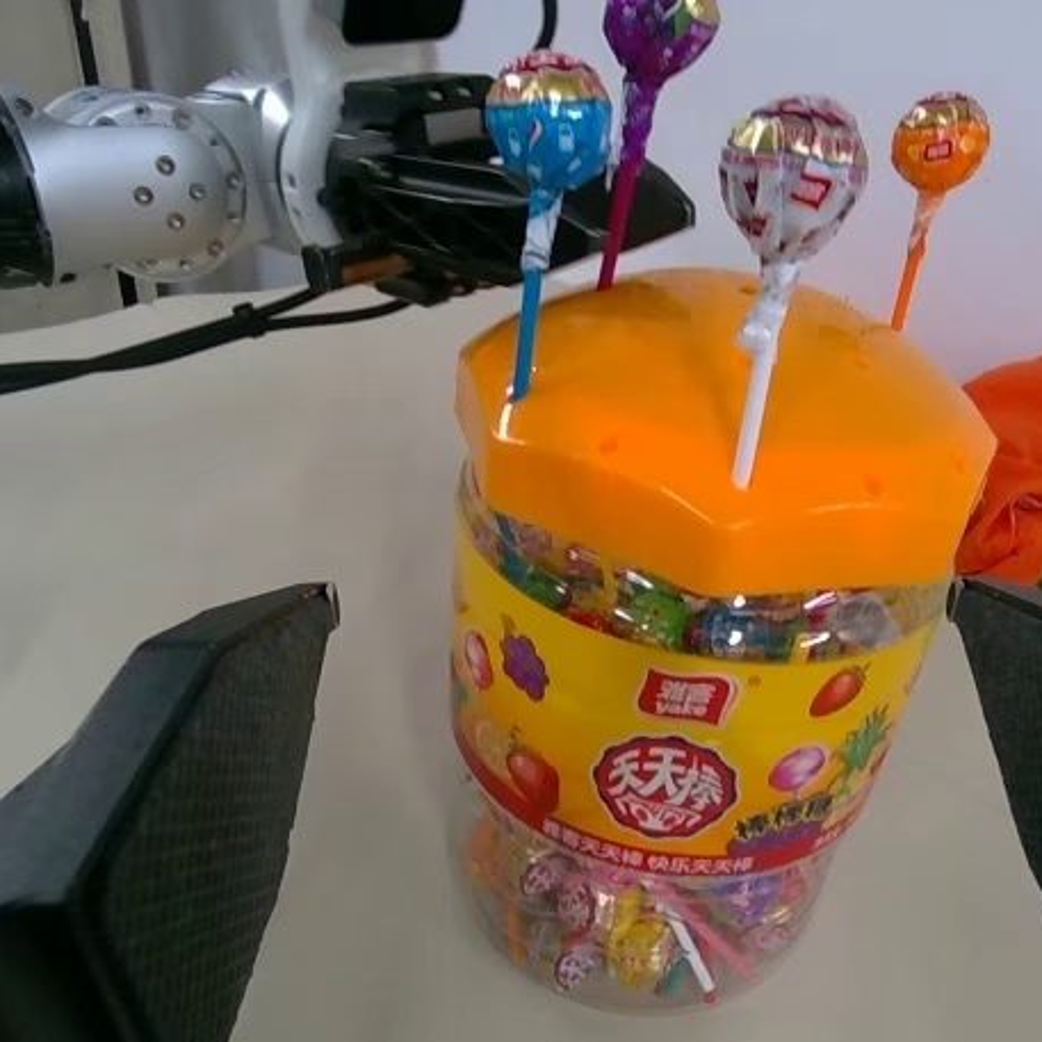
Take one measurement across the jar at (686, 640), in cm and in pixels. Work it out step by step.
Real size ≈ 12.6 cm
Edge pixels: (455, 634), (924, 647)
Size in the image = √((924 - 455)² + (647 - 634)²) = 469 px
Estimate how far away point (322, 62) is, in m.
0.27
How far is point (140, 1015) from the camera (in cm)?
6.0
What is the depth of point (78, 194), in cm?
26.2
